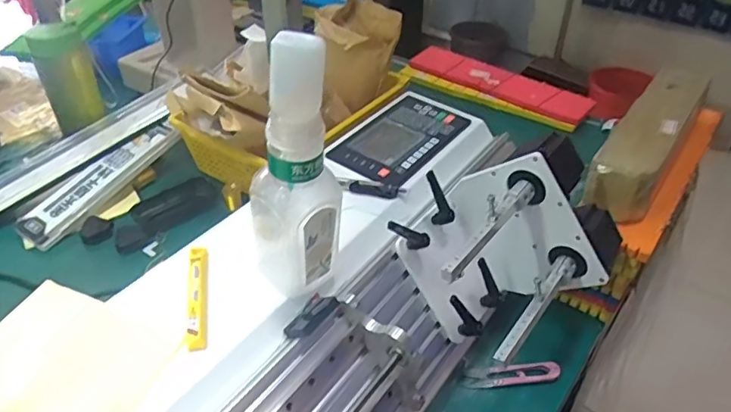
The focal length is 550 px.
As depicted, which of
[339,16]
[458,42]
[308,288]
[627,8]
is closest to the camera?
[308,288]

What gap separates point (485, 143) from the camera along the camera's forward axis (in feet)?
2.239

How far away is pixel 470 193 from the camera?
21.40 inches

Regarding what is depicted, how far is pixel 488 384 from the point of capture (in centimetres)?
54.5

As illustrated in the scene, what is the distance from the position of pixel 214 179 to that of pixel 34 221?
0.231 metres

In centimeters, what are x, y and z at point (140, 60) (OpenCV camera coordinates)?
(-40.1, -26.0, 98.1)

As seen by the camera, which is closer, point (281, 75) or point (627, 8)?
point (281, 75)

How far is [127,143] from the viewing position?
778 mm

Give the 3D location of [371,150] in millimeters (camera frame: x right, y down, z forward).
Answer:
(7, -61, 601)

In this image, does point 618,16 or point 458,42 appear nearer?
point 618,16

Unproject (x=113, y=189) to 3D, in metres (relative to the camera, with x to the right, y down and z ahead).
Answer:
(-0.340, -0.022, 0.745)

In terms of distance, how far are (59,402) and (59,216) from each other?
0.382 meters

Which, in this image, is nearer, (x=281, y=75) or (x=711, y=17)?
(x=281, y=75)

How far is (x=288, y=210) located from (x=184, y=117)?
1.085 ft

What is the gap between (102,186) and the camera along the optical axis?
28.72 inches

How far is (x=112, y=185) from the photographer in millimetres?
742

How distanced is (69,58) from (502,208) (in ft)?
1.937

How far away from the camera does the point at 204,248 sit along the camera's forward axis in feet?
1.570

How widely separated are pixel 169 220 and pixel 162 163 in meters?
0.151

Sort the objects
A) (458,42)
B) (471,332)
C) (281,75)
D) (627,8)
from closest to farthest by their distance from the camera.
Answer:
(281,75), (471,332), (627,8), (458,42)

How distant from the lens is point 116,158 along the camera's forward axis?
0.756 m

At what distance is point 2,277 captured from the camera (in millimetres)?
644

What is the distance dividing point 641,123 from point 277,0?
403 millimetres
